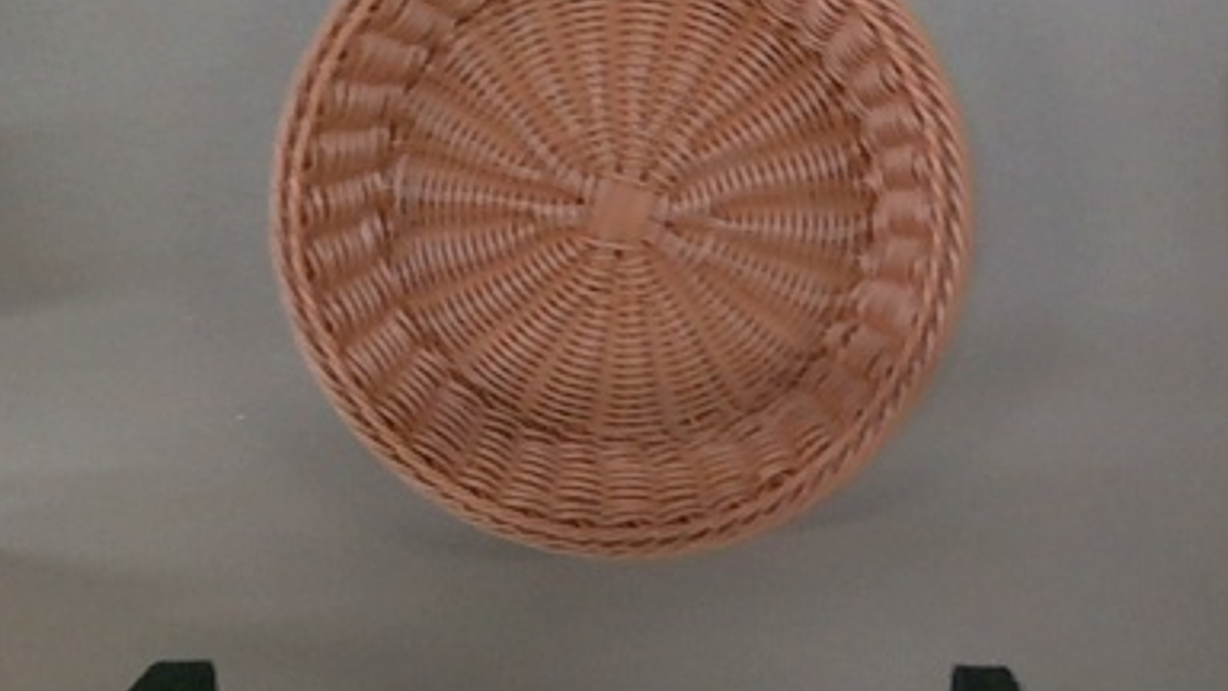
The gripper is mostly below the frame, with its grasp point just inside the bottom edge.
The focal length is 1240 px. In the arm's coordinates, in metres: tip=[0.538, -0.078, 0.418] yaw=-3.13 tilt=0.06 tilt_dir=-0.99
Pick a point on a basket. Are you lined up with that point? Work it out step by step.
Basket: pixel (618, 206)
Where the gripper would land: (681, 295)
Error right in the picture ~ -0.028 m
Error up in the picture ~ 0.040 m
Picture right, in the arm's axes = (cos(yaw), sin(yaw)) = (cos(-3.13), sin(-3.13)) = (-1.000, -0.012)
Picture up, in the arm's axes = (-sin(yaw), cos(yaw)) = (0.012, -1.000)
Move = error right * picture right + error up * picture up = -0.028 * (-1.000, -0.012) + 0.040 * (0.012, -1.000) = (0.028, -0.040) m
Target = tip + move = (0.538, -0.078) + (0.028, -0.040) = (0.566, -0.118) m
Distance to move = sqrt(0.028**2 + (-0.040)**2) = 0.049 m
Lined up (within 0.02 m)? 0.049 >= 0.02, so no
